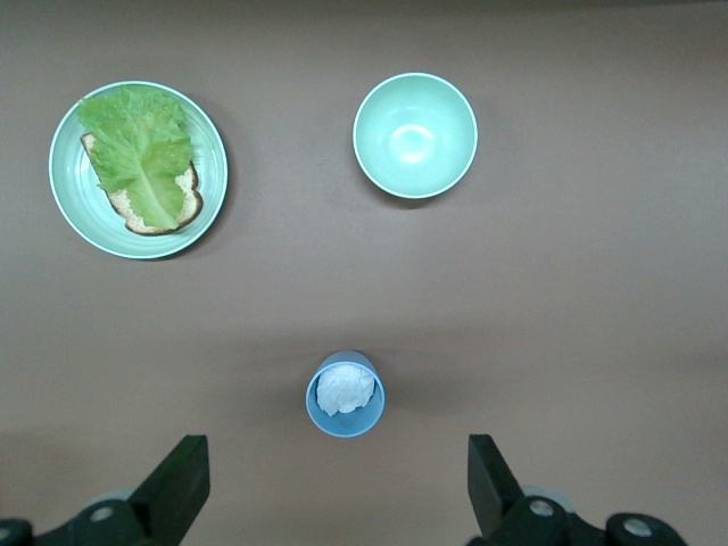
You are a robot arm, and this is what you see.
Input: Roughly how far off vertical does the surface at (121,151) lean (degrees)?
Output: 81
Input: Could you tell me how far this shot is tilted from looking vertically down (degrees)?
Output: 4
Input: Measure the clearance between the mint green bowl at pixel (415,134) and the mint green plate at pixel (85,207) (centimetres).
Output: 15
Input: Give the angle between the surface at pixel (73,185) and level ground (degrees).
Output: 20
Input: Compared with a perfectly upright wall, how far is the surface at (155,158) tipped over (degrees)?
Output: 69
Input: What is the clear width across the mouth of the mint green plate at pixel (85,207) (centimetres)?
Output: 19
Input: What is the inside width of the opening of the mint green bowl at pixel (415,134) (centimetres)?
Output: 13
